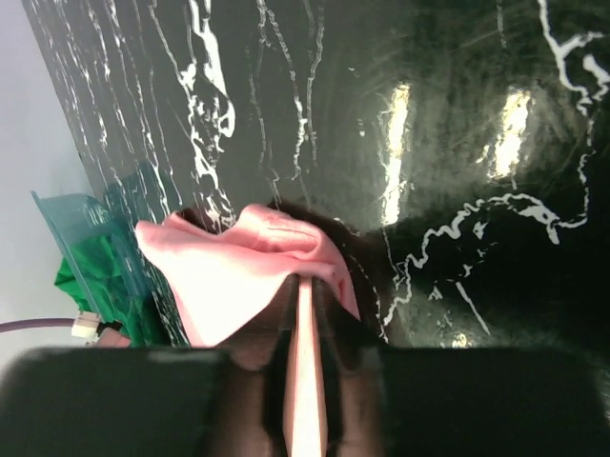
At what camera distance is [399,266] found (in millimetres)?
127

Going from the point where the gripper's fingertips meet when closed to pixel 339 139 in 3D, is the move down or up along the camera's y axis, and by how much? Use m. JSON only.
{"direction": "up", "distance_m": 0.051}

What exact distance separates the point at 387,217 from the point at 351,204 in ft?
0.054

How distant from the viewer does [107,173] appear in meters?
0.482

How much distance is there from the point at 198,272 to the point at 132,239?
0.350m

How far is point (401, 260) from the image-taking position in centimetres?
12.5

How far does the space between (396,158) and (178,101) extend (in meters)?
0.159

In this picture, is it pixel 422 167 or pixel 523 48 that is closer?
pixel 523 48

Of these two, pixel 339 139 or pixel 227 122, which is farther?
pixel 227 122

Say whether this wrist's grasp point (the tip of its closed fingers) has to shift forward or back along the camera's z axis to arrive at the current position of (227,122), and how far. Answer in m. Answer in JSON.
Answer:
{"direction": "forward", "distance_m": 0.034}

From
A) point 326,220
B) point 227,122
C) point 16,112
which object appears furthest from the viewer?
point 16,112

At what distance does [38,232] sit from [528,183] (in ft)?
2.529

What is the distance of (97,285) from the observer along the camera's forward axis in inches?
26.07

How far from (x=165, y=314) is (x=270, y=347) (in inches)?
20.26

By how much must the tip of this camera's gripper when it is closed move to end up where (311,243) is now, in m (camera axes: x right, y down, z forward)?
(0.003, -0.015, 0.006)

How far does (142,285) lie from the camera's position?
0.574 metres

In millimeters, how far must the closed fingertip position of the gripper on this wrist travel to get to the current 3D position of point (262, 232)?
40

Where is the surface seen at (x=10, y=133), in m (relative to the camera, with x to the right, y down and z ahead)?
(-0.464, -0.154, 0.574)

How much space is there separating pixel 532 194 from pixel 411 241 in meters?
0.041

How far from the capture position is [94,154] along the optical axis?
0.500 metres

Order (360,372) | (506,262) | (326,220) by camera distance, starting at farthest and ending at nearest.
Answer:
(326,220), (506,262), (360,372)

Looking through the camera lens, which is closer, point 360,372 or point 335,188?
point 360,372

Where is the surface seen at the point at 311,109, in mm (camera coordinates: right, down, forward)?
(1, -44, 132)

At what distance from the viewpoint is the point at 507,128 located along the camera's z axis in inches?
3.30

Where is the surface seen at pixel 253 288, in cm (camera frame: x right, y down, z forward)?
(-2.7, 2.7, 17.9)

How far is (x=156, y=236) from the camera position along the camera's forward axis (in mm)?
268

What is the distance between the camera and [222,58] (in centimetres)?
16.4
